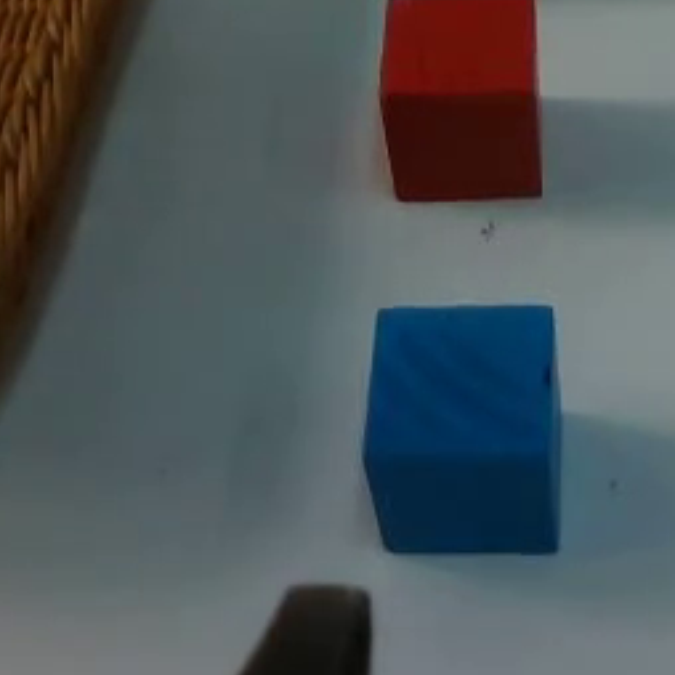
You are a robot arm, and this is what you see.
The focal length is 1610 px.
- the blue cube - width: 2.0 inches
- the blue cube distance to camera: 16.5 inches
